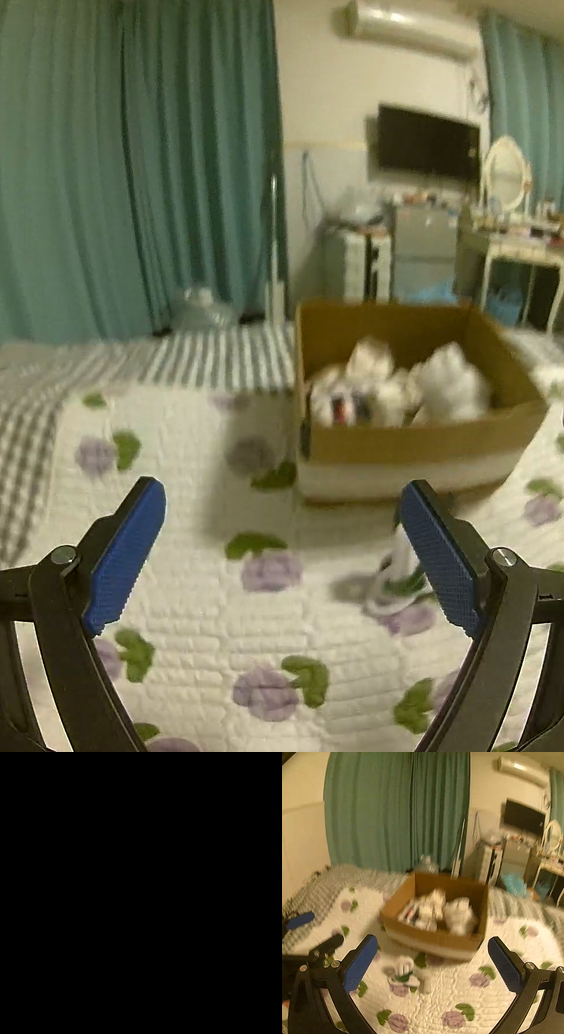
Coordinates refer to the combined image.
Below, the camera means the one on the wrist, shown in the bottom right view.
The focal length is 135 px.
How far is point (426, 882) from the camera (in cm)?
37.9
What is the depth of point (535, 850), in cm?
143.5
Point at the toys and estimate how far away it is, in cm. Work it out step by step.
Pixel: (459, 914)
Opposite edges: (445, 923), (473, 911)
Span in pixels = √((473 - 445)² + (923 - 911)²) = 30 px
Actual span ≈ 7.0 cm
Depth = focal length × actual span / span in pixels = 135 × 7.0 / 30 = 31.5 cm
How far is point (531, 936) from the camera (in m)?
0.298
